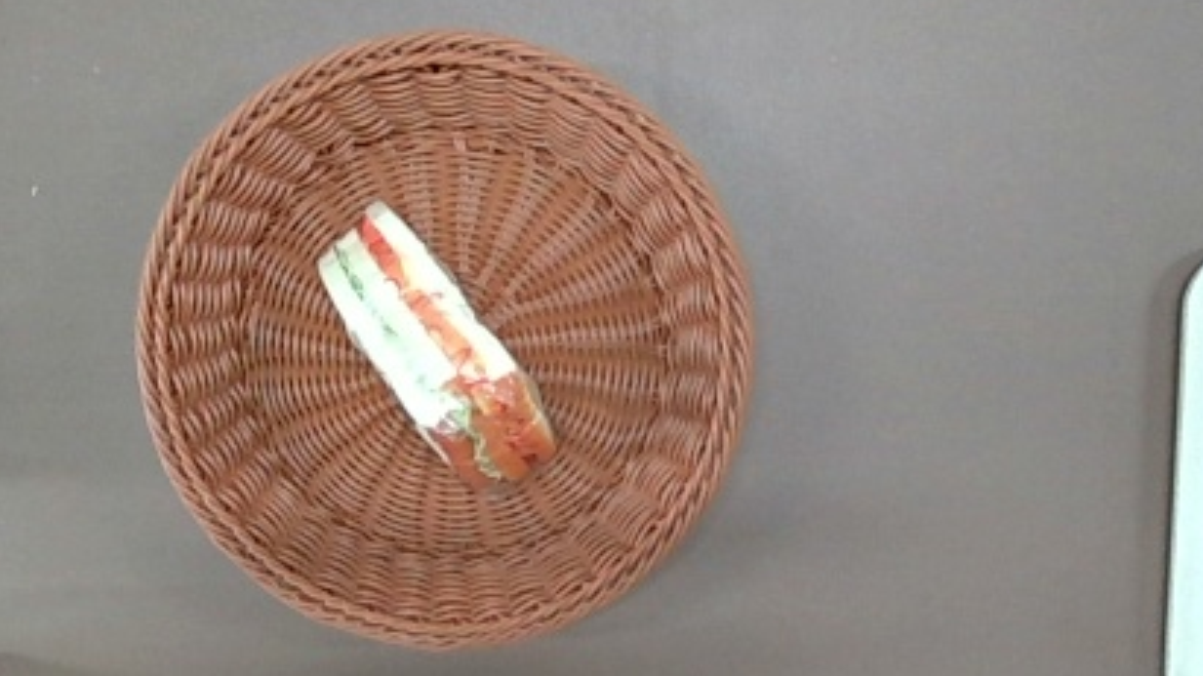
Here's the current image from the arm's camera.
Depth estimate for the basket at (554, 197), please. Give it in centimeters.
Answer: 57.4 cm
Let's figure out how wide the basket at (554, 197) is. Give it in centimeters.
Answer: 29.2 cm
